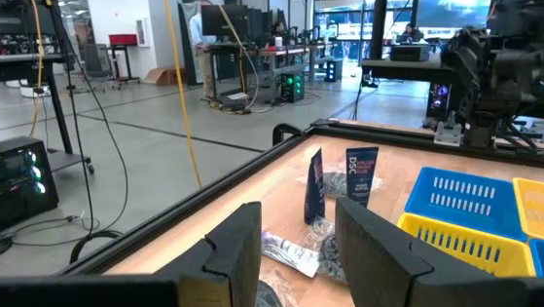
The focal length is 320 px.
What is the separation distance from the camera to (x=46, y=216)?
203.2 centimetres

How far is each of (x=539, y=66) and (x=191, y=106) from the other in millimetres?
4800

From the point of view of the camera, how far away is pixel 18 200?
1975mm

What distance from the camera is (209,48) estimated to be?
4.620 meters

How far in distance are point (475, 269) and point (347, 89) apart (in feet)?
18.427

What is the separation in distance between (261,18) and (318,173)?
185.86 inches

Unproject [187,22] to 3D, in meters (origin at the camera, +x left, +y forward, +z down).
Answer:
(1.490, 5.496, -2.293)

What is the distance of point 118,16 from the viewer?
5.593 meters

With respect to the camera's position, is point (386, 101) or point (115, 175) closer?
point (115, 175)

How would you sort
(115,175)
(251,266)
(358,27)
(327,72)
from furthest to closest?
1. (327,72)
2. (358,27)
3. (115,175)
4. (251,266)

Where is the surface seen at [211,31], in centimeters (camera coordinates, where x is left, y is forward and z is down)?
(85.9, 445.5, -173.0)

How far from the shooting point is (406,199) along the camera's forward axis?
19.64 inches

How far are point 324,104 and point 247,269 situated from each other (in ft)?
15.846

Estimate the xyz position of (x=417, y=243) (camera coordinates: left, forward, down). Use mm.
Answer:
(-33, 73, 21)

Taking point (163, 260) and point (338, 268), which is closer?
point (338, 268)

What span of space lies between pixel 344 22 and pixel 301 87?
1.243 m

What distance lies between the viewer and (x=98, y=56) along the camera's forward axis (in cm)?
578.4

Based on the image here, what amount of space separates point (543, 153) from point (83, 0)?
6.860 metres

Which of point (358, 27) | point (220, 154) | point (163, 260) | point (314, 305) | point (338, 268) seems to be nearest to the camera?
point (314, 305)

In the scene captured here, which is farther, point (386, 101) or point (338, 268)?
point (386, 101)

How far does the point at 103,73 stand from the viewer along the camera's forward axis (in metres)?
5.907

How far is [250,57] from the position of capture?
4843 mm

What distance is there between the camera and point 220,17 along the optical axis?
4410mm
